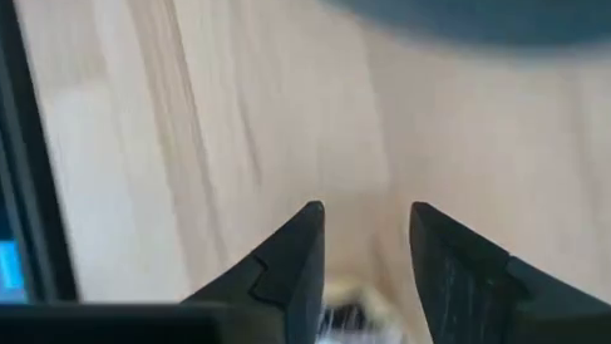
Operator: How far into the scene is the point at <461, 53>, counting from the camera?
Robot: 19.0 cm
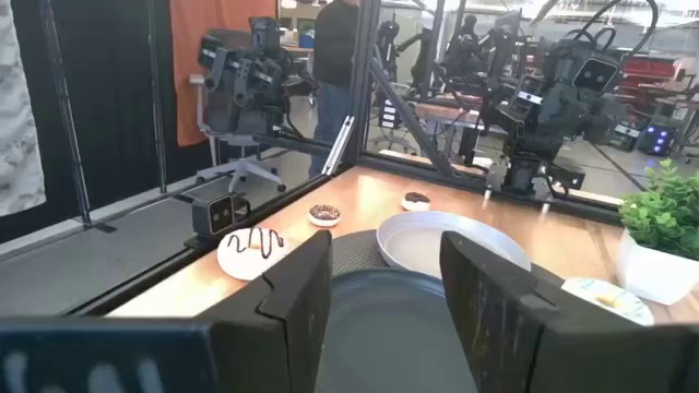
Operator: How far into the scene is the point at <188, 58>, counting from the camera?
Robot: 253.4 cm
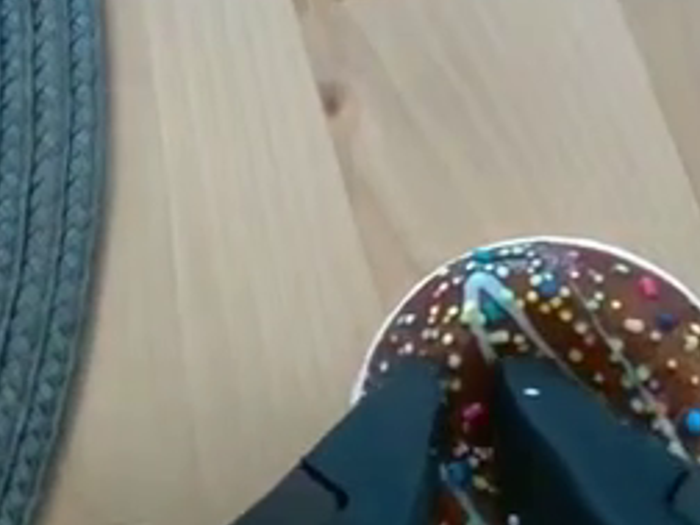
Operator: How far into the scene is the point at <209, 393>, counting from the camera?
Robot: 12.3 cm
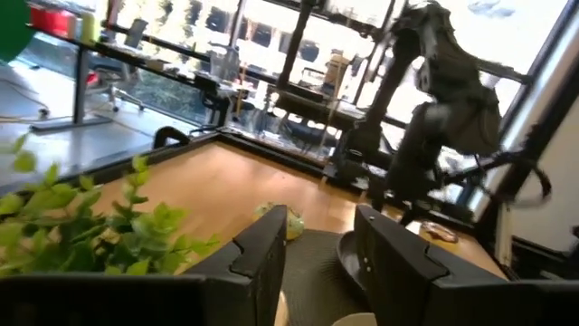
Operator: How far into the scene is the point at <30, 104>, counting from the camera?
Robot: 209.8 cm
